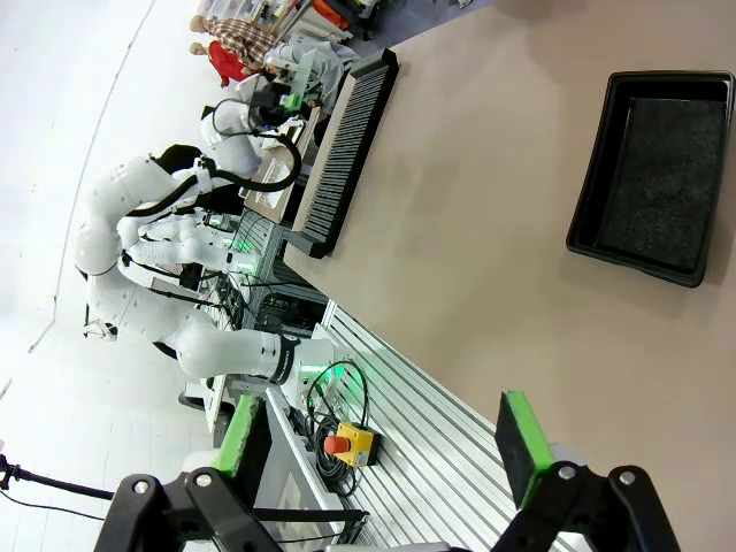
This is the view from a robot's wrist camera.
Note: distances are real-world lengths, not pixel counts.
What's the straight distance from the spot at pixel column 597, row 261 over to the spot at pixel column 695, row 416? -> approx. 168 millimetres
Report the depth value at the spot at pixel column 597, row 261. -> approx. 341 millimetres
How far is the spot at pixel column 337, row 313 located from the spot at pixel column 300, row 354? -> approx. 165 millimetres
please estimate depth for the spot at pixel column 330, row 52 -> approx. 2242 millimetres
